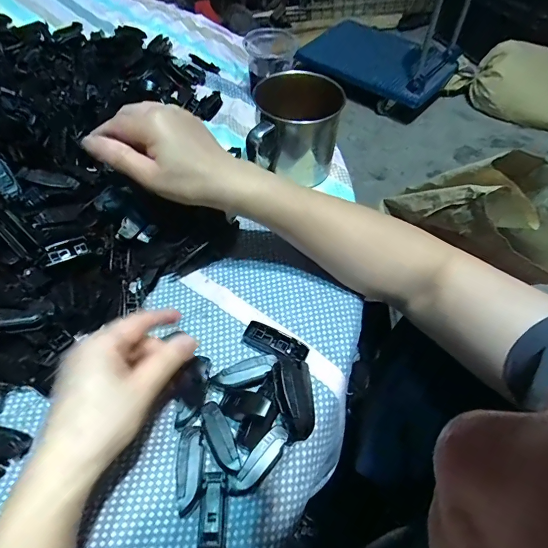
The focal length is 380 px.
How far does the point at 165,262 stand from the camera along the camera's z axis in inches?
14.00

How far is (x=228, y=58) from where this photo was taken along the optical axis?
592 mm

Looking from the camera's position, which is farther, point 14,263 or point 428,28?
point 428,28

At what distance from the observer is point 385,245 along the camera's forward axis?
32.3 centimetres

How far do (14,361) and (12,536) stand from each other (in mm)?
142

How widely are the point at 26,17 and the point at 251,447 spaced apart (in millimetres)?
795

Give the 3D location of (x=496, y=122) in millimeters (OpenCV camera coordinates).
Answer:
(1129, -768, 1938)

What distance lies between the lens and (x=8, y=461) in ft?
0.90

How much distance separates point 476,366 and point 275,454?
177 millimetres

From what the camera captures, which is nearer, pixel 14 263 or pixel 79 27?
pixel 14 263

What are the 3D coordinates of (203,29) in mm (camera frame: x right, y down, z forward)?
(-121, -417, 654)

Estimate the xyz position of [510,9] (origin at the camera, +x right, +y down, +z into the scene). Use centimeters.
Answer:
(108.3, -121.3, 175.4)

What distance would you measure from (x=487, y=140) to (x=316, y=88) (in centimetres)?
189.1

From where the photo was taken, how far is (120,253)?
0.34 m

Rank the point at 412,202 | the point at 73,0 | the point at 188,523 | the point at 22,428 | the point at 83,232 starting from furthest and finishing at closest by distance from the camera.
1. the point at 412,202
2. the point at 73,0
3. the point at 83,232
4. the point at 22,428
5. the point at 188,523

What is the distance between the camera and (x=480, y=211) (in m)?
0.75

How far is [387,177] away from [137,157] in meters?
1.51

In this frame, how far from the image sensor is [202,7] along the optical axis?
2.28 meters

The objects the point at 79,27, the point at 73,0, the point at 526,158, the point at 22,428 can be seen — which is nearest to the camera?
the point at 22,428

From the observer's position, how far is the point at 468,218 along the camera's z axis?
0.79 metres

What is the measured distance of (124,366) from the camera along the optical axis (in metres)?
0.24

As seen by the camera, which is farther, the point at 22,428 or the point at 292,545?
the point at 292,545

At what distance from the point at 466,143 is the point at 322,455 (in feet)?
6.64
